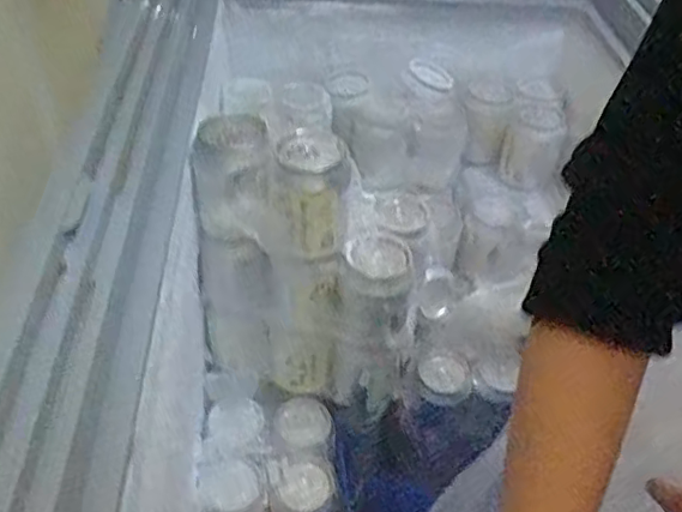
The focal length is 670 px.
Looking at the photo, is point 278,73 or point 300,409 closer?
point 300,409

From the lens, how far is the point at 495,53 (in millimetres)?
843

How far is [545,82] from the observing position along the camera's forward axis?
0.857m

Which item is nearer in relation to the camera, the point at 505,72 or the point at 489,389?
the point at 489,389

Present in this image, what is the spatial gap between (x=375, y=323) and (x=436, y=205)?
0.282m

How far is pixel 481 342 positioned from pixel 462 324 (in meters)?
0.028

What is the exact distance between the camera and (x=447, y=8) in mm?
836

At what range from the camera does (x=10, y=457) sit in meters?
0.283

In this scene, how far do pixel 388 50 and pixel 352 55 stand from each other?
45 mm

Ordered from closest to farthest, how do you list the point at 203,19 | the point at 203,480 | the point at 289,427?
the point at 203,480 → the point at 289,427 → the point at 203,19

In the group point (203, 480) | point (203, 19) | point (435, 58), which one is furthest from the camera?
point (435, 58)

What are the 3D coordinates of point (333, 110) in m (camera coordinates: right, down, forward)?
(-0.009, -0.171, 0.791)

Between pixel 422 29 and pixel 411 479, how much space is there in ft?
1.725

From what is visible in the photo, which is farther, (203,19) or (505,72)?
(505,72)

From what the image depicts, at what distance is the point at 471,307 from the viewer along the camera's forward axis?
742 millimetres

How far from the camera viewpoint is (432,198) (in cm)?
81.4

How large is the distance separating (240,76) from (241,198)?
0.954 ft

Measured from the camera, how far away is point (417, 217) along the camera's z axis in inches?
24.04

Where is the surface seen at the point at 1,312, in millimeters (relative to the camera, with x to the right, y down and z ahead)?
(-160, 27, 312)

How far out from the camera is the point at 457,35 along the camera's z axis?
0.833 meters

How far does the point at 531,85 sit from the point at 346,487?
53.7 cm

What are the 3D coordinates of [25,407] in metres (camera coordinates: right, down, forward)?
(-0.143, 0.068, 0.298)

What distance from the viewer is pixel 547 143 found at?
2.600 feet
